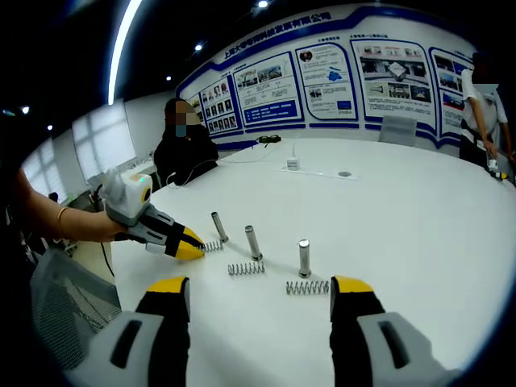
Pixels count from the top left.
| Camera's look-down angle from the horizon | 25 degrees |
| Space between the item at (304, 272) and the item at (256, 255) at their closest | 6 cm |
